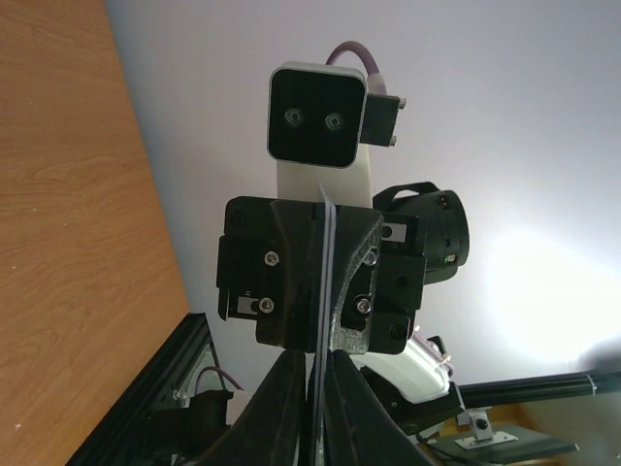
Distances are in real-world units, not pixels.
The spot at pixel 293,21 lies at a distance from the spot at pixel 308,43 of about 47 millimetres.
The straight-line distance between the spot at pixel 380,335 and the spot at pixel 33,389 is 411 millimetres.
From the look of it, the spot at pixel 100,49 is 632 millimetres from the camera.
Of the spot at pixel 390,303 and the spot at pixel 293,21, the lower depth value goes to the spot at pixel 390,303.
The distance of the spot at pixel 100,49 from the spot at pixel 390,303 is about 682 millimetres.
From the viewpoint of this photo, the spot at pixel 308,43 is 720 millimetres away.
